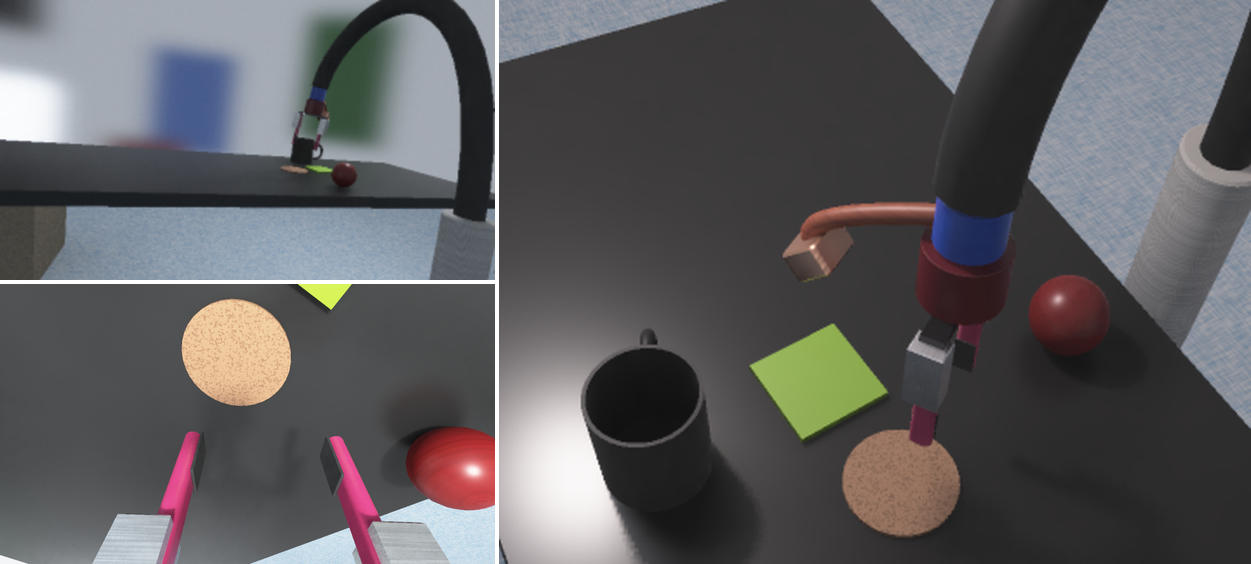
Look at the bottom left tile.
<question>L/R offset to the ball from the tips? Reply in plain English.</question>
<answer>It's 13.9 cm right.</answer>
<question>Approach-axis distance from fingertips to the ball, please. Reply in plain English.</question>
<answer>Roughly 1.7 cm.</answer>
